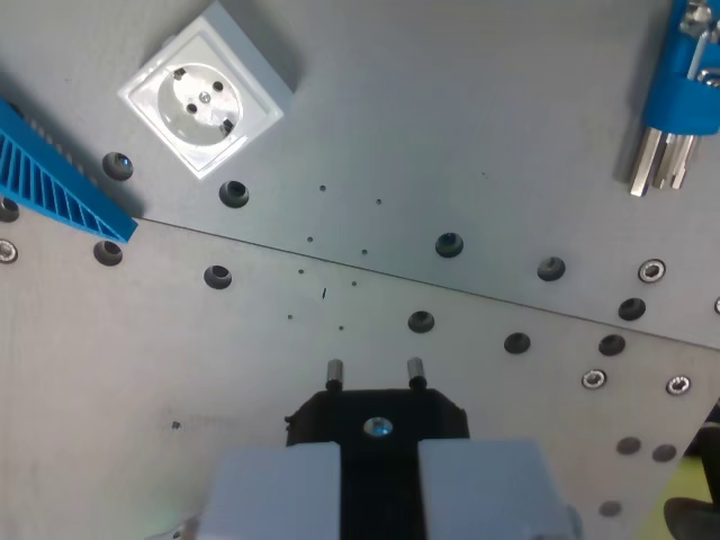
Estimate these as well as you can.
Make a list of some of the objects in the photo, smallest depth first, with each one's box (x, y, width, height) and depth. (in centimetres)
white power socket: [118, 2, 173, 177]; 36.1 cm
blue holder with metal pins: [631, 0, 89, 197]; 38.0 cm
blue ribbed plastic part: [0, 99, 137, 144]; 38.4 cm

